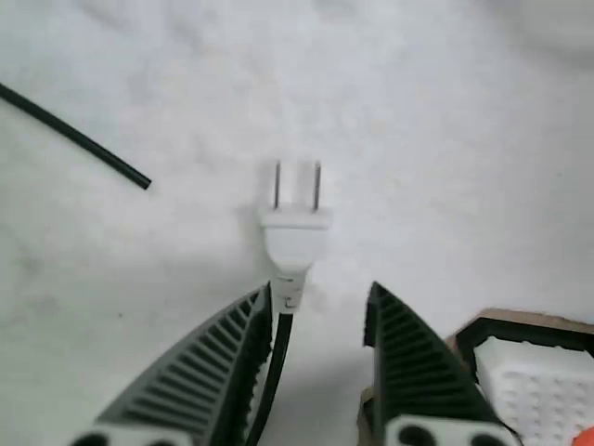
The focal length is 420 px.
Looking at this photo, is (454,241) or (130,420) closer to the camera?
(130,420)

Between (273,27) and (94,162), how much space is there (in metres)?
0.071

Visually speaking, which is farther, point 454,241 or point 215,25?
point 454,241

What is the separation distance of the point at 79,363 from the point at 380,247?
0.135 meters

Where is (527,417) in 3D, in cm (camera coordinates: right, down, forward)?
(10.1, 8.5, 17.9)

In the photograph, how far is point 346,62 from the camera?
0.409 feet

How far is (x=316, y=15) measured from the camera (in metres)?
0.120

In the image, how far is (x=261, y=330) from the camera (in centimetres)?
11.9

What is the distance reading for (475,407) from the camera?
0.082 meters

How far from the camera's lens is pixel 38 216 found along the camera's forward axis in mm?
144

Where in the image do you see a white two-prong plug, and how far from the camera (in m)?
[296,232], 0.142 m

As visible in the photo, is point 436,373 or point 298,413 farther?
point 298,413

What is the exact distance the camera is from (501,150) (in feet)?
0.467

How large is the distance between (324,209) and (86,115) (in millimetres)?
82

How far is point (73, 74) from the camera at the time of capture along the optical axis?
0.123 metres

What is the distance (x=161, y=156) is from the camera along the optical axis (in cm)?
13.7

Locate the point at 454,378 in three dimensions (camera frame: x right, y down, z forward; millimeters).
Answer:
(35, 34, 89)

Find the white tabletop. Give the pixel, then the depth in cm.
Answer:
(465, 111), 13.4 cm

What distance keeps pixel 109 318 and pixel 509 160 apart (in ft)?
0.528
